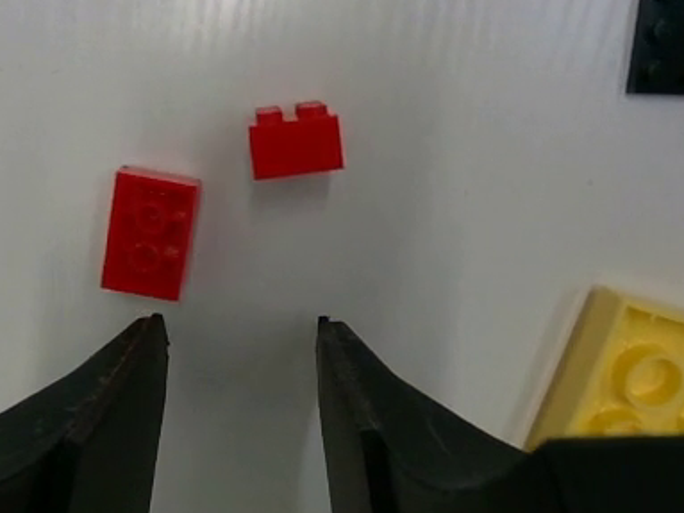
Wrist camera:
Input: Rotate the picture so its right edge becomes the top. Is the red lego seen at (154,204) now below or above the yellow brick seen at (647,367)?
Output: Below.
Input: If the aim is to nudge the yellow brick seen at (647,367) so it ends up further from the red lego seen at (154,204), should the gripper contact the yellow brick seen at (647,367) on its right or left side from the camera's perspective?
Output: Left.
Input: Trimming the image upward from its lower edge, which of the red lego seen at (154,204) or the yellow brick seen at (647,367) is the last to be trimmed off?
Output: The red lego.
